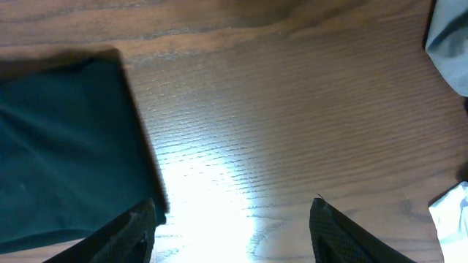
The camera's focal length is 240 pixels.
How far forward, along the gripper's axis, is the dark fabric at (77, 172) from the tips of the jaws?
4.6 inches
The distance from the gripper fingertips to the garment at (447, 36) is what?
9.3 inches
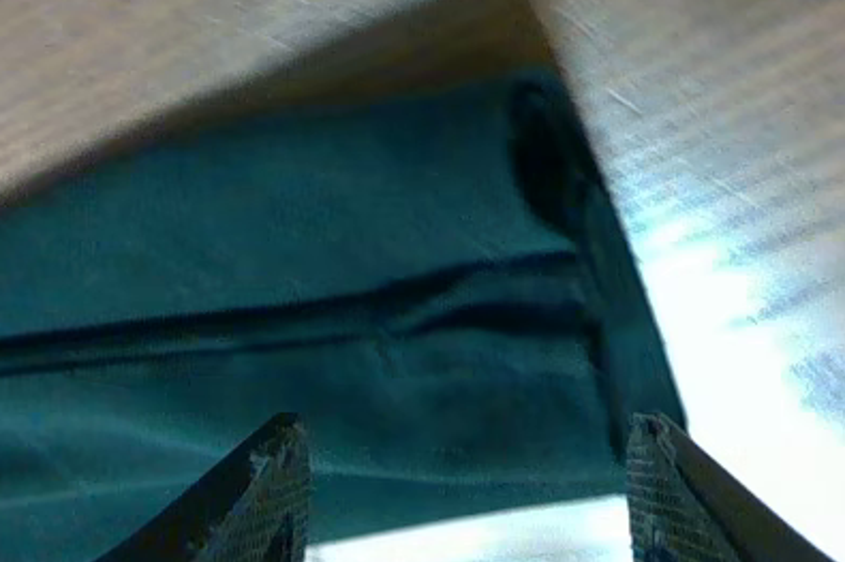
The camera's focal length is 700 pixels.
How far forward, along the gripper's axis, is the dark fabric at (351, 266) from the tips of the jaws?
3.0 inches
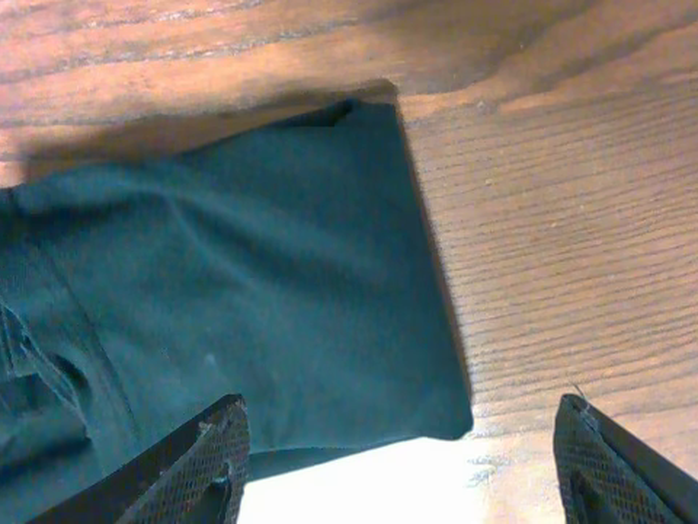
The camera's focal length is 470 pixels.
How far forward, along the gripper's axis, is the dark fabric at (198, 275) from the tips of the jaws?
4.9 inches
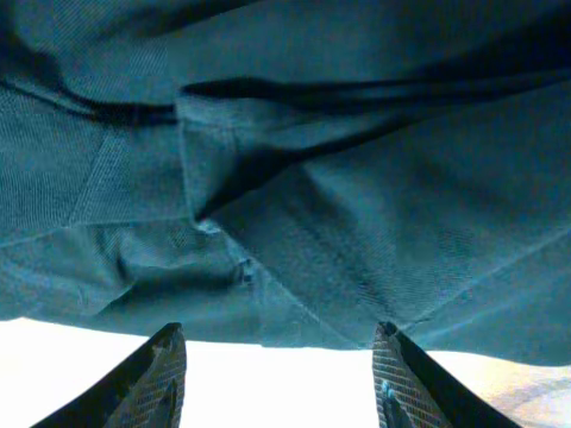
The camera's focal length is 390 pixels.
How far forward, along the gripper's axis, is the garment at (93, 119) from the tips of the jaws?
2.1 inches
